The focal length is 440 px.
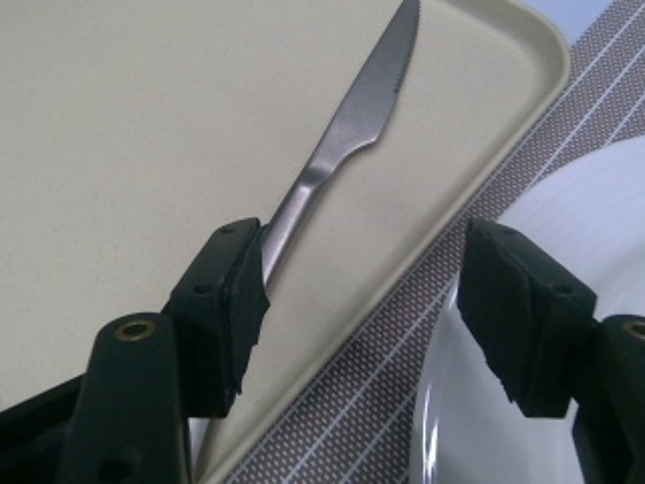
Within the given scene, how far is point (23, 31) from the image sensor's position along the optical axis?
0.213 m

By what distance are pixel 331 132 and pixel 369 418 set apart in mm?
107

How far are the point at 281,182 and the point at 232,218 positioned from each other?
2.3cm

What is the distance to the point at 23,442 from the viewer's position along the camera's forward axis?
2.48 inches

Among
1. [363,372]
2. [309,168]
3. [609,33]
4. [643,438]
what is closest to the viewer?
[643,438]

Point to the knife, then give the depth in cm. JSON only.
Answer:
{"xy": [345, 122], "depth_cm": 17.8}

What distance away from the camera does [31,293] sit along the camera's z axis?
156 millimetres

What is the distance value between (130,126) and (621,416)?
0.626ft

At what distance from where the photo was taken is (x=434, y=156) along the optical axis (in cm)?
17.2

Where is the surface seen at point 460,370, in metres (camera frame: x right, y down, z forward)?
(0.035, 0.032, 0.109)

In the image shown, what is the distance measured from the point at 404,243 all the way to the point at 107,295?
0.348 ft

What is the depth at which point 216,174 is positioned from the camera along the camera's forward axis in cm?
17.4

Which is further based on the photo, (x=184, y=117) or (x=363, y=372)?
(x=184, y=117)

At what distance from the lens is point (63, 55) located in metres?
0.205

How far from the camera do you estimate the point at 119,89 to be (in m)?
0.194

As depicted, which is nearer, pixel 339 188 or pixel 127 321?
pixel 127 321

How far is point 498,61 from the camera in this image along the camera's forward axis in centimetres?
19.1

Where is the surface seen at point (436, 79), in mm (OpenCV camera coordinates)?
(49, -70, 188)
